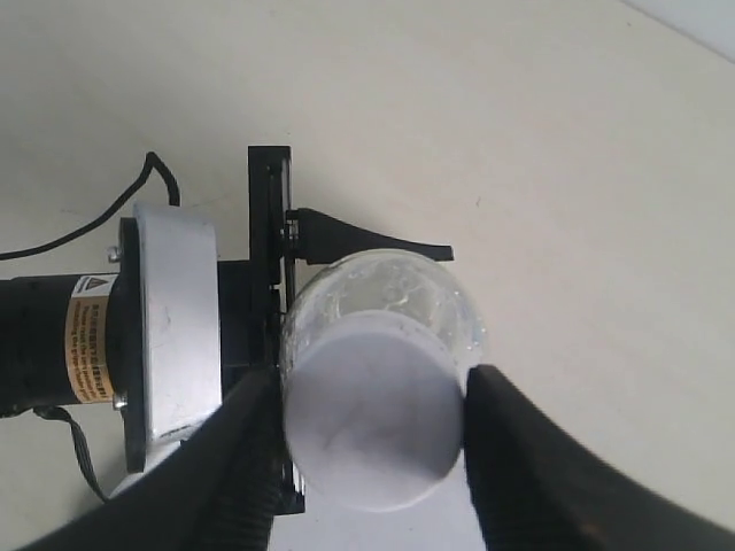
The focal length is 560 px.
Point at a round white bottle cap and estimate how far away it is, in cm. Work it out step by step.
Pixel: (373, 395)
Edges: (373, 311), (373, 510)
Size in pixels = 510 − 311 = 199 px
Actual size ≈ 3.8 cm
Distance = focal length × actual size ÷ size in pixels = 560 × 3.8 ÷ 199 = 10.7 cm
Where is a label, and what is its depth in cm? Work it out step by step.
Pixel: (87, 372)
Edges: (88, 402), (91, 276)
Size in pixels = √((91 − 88)² + (402 − 276)²) = 126 px
Actual size ≈ 5.2 cm
Distance = focal length × actual size ÷ size in pixels = 560 × 5.2 ÷ 126 = 23.1 cm
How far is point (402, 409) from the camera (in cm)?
10.7
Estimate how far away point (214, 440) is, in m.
0.087
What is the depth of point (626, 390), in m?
0.329
